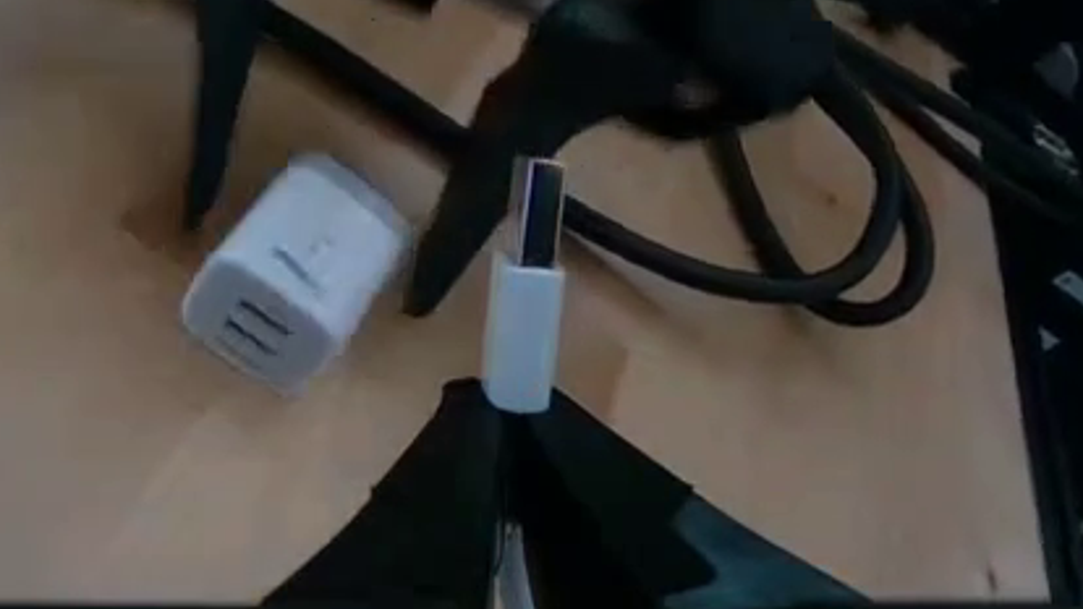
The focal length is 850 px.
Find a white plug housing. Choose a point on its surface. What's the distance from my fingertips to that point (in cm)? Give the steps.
Where the fingertips would meet: pixel (498, 417), depth ≈ 11.0 cm
White plug housing: pixel (511, 385), depth ≈ 9.7 cm
Forward = object depth - fingertip depth = 9.7 - 11.0 = -1.3 cm
Right of the fingertips ≈ 0.0 cm
Down from the fingertips ≈ -0.6 cm
Total distance = sqrt(forward^2 + right^2 + down^2) = sqrt((-1.3)^2 + 0.0^2 + (-0.6)^2) = 1.4 cm
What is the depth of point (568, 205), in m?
0.269
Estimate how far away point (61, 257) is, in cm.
20.0
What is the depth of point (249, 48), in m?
0.194
